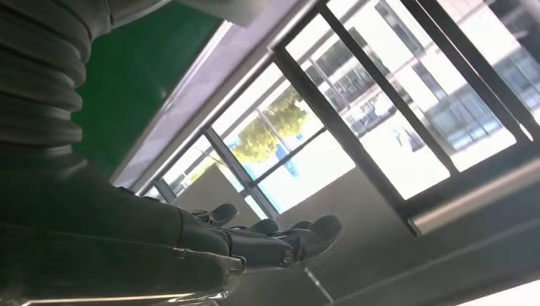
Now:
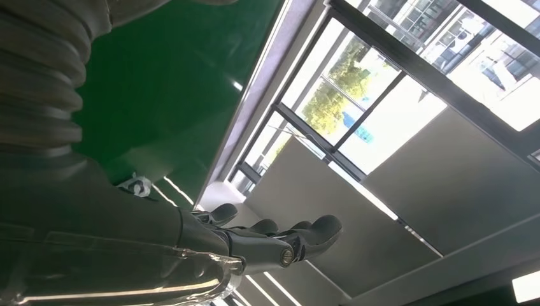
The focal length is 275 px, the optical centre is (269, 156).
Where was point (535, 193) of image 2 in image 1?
[409, 253]
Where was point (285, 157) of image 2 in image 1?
[204, 183]
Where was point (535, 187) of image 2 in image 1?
[410, 248]
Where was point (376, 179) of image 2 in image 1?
[287, 218]
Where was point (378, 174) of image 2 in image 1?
[290, 214]
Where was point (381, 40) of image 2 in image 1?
[312, 95]
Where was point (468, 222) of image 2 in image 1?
[357, 272]
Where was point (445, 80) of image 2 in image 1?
[357, 143]
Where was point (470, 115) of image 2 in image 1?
[371, 177]
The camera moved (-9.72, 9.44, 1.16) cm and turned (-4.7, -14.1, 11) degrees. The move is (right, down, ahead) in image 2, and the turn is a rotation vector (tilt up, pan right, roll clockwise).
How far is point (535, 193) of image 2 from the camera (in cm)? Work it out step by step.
In image 1: (409, 253)
Lens distortion: small
Without the rotation = (409, 253) rotated by (4.7, 14.1, -11) degrees = (521, 204)
Disparity in x = 521 - 535 = -14 px
Pixels from centre = 521 - 269 = 252 px
Depth = (focal length · move right - pixels from centre · move ahead) / disparity = (275 · (-9.72) - 252 · 1.16) / (-14) = (-2673 - 292.32) / (-14) = -2965.32 / (-14) = 211.8 cm
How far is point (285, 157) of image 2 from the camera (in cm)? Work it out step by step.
In image 1: (204, 183)
Lens distortion: small
Without the rotation = (204, 183) rotated by (4.7, 14.1, -11) degrees = (277, 165)
Disparity in x = 277 - 285 = -8 px, too small to triangulate
Depth by eye ≈ 312.4 cm
